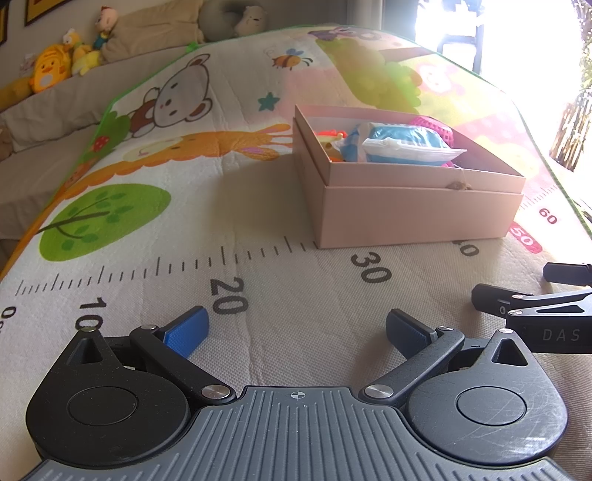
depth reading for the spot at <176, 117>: 538mm
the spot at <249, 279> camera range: 179mm
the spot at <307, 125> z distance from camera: 230mm
